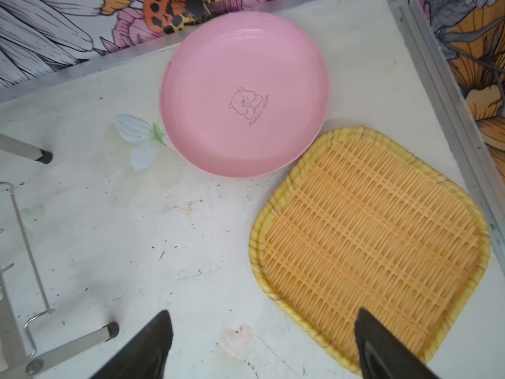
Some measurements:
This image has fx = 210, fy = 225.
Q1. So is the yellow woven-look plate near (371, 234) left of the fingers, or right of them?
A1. right

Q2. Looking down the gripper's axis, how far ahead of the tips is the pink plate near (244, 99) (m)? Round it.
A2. 0.23

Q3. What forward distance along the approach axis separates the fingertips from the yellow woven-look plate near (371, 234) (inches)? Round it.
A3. 5

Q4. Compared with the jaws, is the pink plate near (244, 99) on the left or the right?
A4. left

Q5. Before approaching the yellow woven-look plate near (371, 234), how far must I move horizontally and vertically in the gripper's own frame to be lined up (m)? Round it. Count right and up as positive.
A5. 0.11, -0.04

